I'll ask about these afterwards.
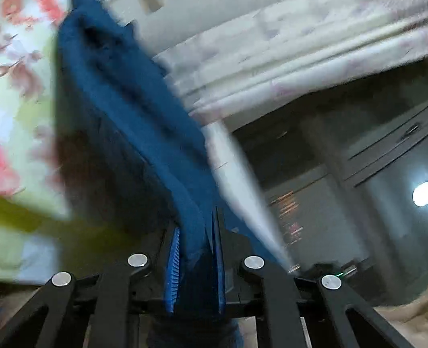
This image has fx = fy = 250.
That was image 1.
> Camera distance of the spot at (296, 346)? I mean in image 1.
Somewhere near 2 inches.
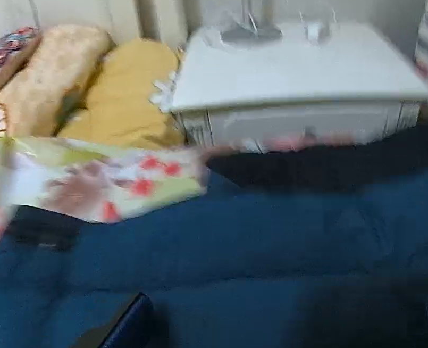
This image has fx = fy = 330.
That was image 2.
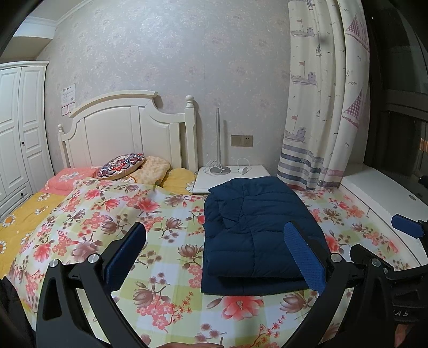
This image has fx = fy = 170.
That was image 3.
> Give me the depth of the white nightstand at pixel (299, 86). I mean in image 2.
Its depth is about 23 inches.
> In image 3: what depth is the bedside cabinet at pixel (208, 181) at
About 43 inches from the camera.
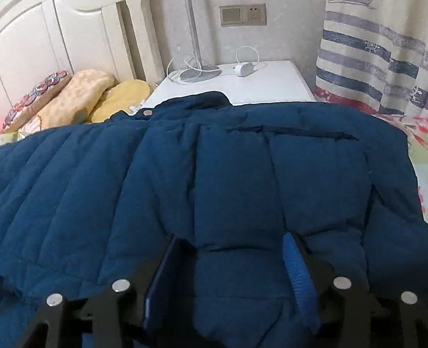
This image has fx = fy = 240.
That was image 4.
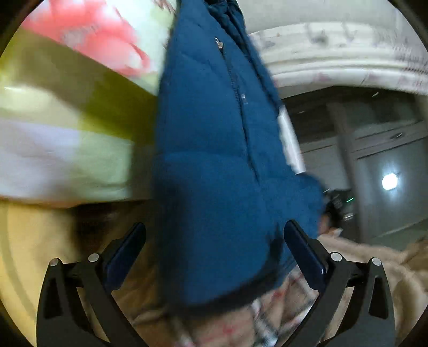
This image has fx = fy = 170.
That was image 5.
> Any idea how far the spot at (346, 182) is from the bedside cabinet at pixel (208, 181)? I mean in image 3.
That's roughly 32 inches.
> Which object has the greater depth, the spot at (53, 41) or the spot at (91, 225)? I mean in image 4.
That's the spot at (53, 41).
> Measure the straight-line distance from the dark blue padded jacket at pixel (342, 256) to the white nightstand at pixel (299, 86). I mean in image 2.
About 21 inches apart.
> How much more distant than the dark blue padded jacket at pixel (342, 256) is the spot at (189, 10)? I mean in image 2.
Roughly 29 inches farther from the camera.
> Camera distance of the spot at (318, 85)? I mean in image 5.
Close to 27 inches.
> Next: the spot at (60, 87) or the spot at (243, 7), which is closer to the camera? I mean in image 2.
It's the spot at (60, 87).
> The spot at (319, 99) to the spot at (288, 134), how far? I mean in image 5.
I get 27 inches.
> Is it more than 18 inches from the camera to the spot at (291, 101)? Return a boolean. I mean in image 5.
true
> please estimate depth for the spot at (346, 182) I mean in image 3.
Depth: 22 inches.
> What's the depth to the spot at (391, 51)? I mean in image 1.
About 37 inches from the camera.
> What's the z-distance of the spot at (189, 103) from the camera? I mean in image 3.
Maybe 43 inches.
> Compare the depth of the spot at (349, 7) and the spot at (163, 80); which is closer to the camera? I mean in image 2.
Looks like the spot at (163, 80).
